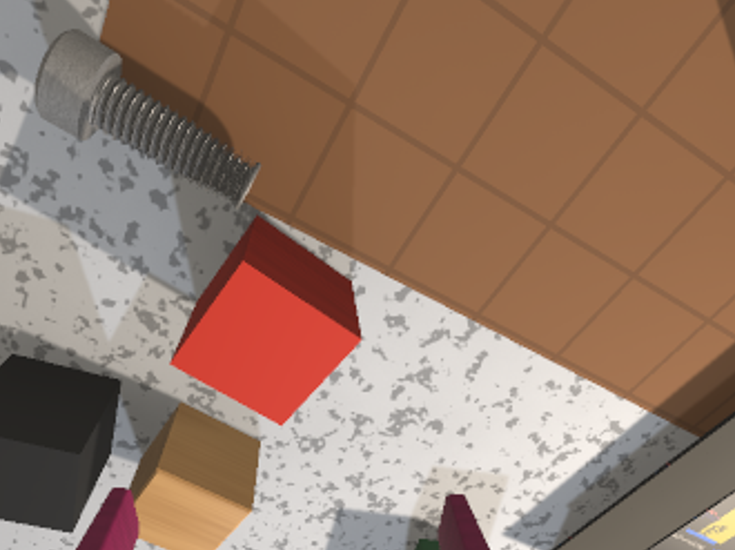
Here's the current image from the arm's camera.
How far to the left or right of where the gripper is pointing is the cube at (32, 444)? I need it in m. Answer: left 0.086
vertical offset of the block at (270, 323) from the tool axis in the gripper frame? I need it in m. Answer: up 0.027
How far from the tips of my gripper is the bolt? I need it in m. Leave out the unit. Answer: 0.110
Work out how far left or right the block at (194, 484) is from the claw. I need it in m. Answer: left 0.037
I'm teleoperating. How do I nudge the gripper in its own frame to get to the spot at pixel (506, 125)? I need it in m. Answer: right 0.064, up 0.074 and forward 0.083
